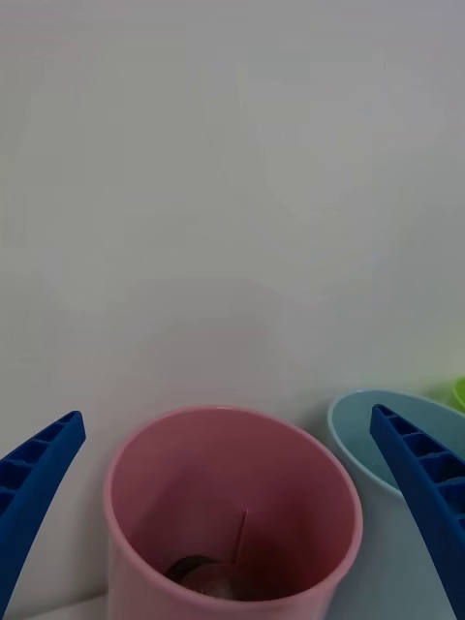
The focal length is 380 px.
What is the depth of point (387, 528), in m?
0.275
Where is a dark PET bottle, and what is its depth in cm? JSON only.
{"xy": [204, 573], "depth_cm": 34.2}
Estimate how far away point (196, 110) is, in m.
0.251
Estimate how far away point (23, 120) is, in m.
0.221
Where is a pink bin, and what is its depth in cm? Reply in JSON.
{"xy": [232, 504], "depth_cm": 33.9}
